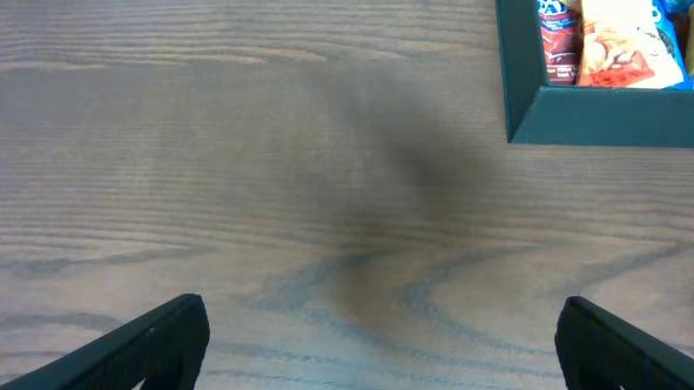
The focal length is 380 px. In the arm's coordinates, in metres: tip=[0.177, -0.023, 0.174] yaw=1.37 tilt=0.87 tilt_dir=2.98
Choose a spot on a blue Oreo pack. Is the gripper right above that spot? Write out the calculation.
Blue Oreo pack: pixel (664, 26)
Going straight down, the gripper lands at: (387, 336)
Gap right in the picture ≈ 0.200 m
Gap up in the picture ≈ 0.206 m
Picture right, in the arm's axes = (cos(yaw), sin(yaw)) = (cos(1.37), sin(1.37)) = (0.199, 0.980)
Picture up, in the arm's axes = (-sin(yaw), cos(yaw)) = (-0.980, 0.199)
Move = gap right × picture right + gap up × picture up = 0.200 × (0.199, 0.980) + 0.206 × (-0.980, 0.199) = (-0.162, 0.237) m
Goal = tip + move = (0.177, -0.023) + (-0.162, 0.237) = (0.015, 0.214) m
Distance to move = √((-0.162)² + 0.237²) = 0.287 m
Lined up (within 0.02 m)? 0.287 ≥ 0.02, so no
